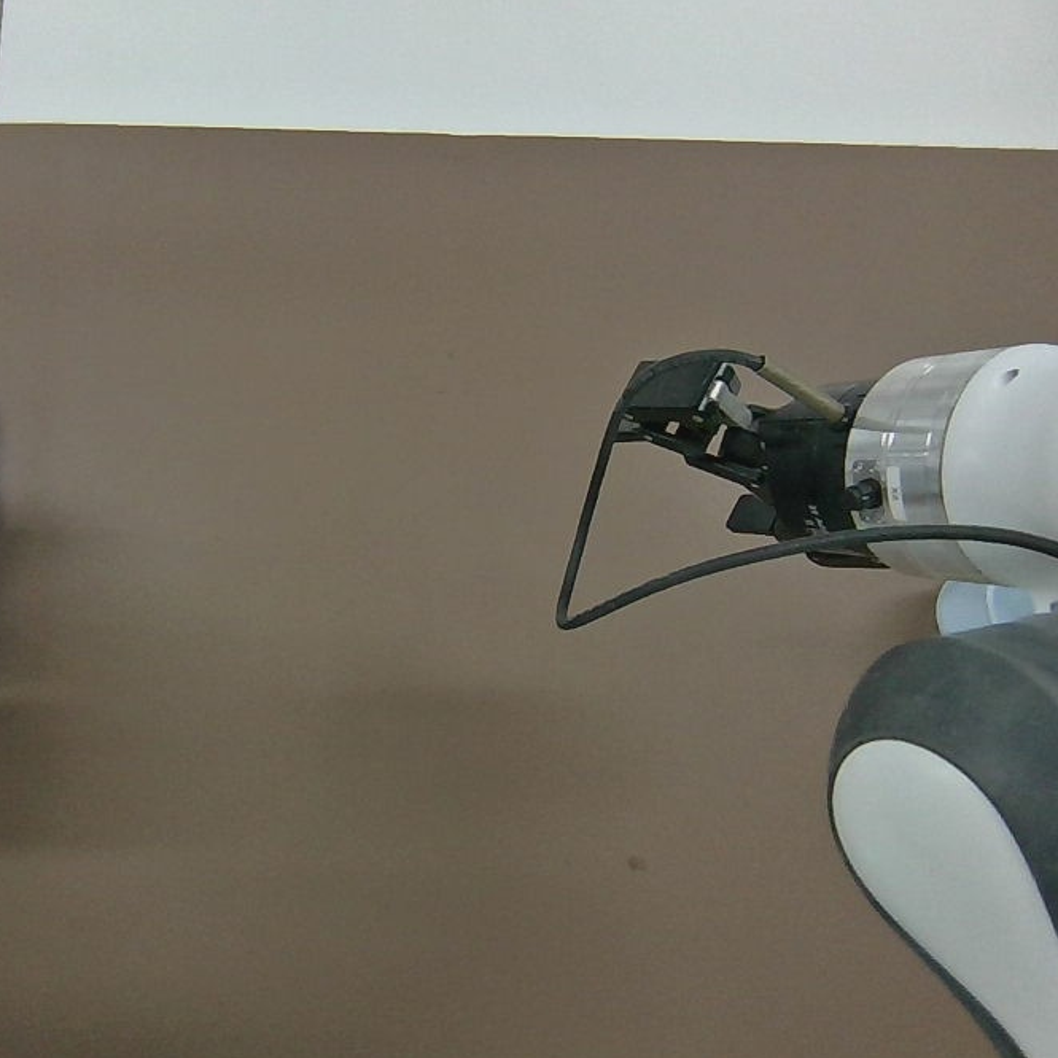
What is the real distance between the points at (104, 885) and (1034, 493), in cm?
72.4
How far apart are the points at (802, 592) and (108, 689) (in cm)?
56.2
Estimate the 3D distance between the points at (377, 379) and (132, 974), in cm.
50.3
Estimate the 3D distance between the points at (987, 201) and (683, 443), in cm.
58.9
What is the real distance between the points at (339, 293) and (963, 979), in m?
0.74
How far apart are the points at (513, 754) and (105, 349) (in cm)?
47.0
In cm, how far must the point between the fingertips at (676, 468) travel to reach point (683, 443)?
7.6
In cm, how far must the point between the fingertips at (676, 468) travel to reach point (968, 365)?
21.4
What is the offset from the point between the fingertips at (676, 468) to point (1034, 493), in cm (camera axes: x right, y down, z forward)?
6.4, 2.8, -24.5
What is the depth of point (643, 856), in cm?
85.2
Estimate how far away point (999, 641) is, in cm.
31.6
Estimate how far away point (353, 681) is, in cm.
86.4
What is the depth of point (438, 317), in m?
0.92
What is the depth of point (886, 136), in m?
0.93
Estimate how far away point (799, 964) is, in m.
0.84
